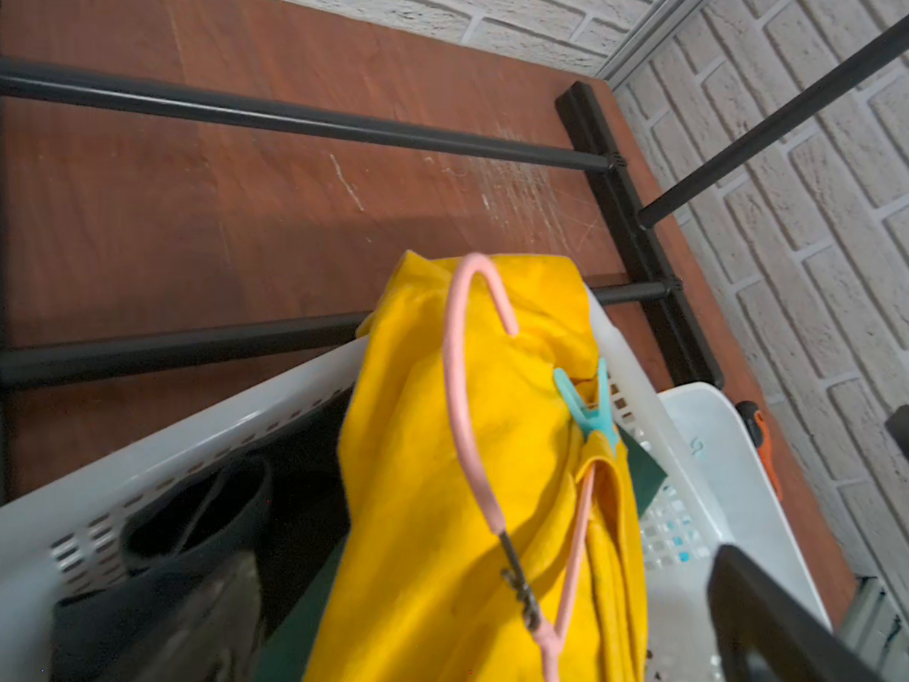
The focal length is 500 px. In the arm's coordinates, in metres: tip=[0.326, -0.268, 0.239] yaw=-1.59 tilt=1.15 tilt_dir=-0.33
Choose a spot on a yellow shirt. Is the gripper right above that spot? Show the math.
Yellow shirt: at (422, 640)
Going straight down, the gripper lands at: (337, 590)
Error right in the image ~ 0.023 m
Error up in the image ~ -0.012 m
Image right, in the arm's axes = (cos(yaw), sin(yaw)) = (cos(-1.59), sin(-1.59)) = (-0.019, -1.000)
Image up, in the arm's axes = (-sin(yaw), cos(yaw)) = (1.000, -0.019)
Move = error right * image right + error up * image up = 0.023 * (-0.019, -1.000) + (-0.012) * (1.000, -0.019) = (-0.012, -0.023) m
Goal = tip + move = (0.326, -0.268) + (-0.012, -0.023) = (0.314, -0.291) m
Distance to move = sqrt((-0.012)**2 + (-0.023)**2) = 0.026 m
Lined up (within 0.02 m)? 0.026 >= 0.02, so no
